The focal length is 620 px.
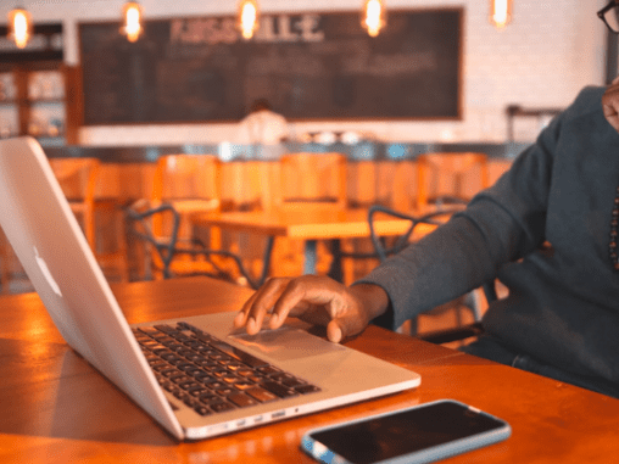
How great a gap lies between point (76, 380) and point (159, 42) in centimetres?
751

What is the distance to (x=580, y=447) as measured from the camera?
1.36 ft

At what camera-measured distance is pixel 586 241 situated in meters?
0.94

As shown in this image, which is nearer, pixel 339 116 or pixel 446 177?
pixel 446 177

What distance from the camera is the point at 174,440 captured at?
428 millimetres

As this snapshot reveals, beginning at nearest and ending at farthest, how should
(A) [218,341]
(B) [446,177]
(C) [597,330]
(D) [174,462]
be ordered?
(D) [174,462], (A) [218,341], (C) [597,330], (B) [446,177]

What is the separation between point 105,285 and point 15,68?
8.35 m

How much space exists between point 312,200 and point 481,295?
1.33m

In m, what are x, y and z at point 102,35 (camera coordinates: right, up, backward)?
(-2.50, 2.38, -7.58)

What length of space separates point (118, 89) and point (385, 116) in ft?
10.7

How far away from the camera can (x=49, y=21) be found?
775cm

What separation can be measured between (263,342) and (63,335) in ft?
0.74

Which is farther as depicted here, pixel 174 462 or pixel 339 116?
pixel 339 116

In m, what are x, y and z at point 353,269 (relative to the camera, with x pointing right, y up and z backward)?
(0.32, -0.27, -4.45)

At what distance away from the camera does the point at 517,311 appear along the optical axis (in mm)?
960

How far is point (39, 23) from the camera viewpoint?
777cm

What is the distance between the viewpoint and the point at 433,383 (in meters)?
0.55

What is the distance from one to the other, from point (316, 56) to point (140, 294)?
6.64 metres

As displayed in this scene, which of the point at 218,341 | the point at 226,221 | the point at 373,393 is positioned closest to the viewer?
the point at 373,393

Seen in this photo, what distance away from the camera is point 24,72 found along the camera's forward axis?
777 centimetres

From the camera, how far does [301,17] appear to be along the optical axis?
7.26 metres

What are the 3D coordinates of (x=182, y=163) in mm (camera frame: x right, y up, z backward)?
(-838, 450, -4113)

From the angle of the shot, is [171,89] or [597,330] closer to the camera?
[597,330]
